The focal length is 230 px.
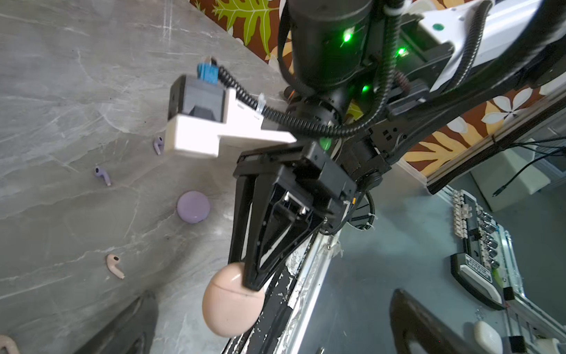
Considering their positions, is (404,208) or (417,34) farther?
(404,208)

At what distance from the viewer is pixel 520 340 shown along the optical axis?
1.659 ft

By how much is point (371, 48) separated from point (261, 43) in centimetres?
65.6

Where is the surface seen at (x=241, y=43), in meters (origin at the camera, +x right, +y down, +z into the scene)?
(-0.140, -0.419, 0.771)

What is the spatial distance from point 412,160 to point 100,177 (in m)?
0.764

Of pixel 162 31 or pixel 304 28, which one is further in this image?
pixel 162 31

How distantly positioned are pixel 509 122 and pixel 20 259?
0.905 metres

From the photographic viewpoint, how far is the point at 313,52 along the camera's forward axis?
0.174m

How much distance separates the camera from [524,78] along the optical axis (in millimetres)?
274

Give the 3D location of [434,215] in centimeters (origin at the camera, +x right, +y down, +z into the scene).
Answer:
(40.8, 9.5, 65.4)

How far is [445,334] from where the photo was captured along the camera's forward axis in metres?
0.074

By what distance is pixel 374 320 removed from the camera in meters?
0.415

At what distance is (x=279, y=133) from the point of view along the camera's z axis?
180mm

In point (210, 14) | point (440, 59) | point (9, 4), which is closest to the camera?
point (440, 59)

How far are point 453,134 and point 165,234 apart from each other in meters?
0.711

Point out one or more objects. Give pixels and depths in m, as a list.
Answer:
- pink case (230, 305): 0.169 m
- table (32, 74): 0.374 m
- lavender case (194, 207): 0.359 m
- lavender earbud (103, 174): 0.339 m
- pink earbud (112, 267): 0.289 m

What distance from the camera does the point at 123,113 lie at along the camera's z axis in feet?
1.345

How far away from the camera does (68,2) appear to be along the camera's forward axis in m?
0.495
